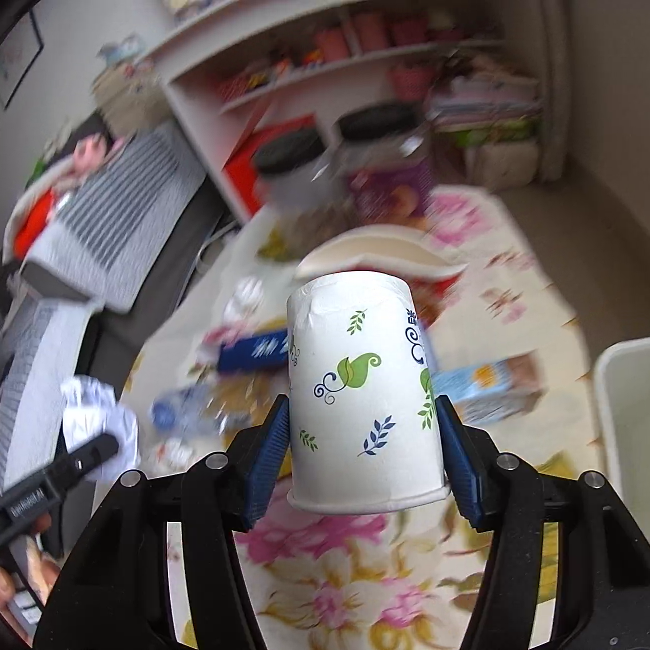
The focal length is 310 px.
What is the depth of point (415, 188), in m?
0.303
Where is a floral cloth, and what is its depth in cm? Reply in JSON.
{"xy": [396, 581], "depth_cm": 17.8}
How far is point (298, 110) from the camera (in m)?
0.937
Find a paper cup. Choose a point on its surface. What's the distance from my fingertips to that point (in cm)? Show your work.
Where the fingertips would meet: at (367, 412), depth ~ 12.9 cm
Paper cup: at (363, 416), depth ~ 9.5 cm
Forward = object depth - fingertip depth = 9.5 - 12.9 = -3.4 cm
Right of the fingertips ~ -0.2 cm
Down from the fingertips ~ -0.8 cm
Distance = sqrt(forward**2 + right**2 + down**2) = sqrt((-3.4)**2 + (-0.2)**2 + (-0.8)**2) = 3.5 cm
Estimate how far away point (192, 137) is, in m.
0.644
